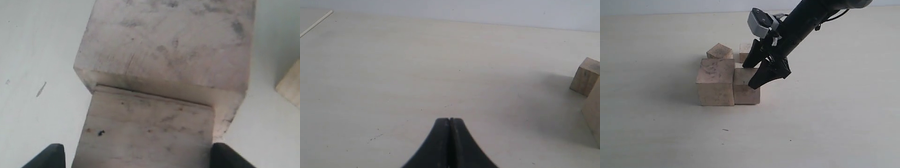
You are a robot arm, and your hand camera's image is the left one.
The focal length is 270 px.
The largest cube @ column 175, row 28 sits 6 cm from the gripper's fingertips.
